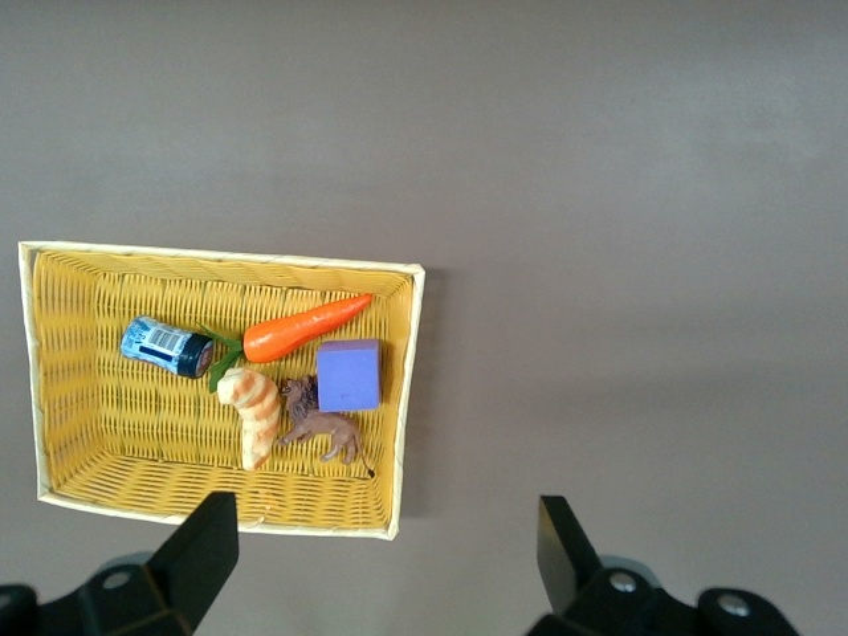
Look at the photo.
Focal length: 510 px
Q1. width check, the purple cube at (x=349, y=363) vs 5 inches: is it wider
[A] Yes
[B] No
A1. [B]

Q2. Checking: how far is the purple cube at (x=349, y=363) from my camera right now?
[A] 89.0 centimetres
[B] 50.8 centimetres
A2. [B]

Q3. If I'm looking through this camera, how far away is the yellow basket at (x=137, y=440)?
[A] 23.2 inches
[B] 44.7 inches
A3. [A]

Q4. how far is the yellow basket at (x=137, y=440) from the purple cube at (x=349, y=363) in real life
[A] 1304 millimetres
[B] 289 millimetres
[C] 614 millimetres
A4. [B]

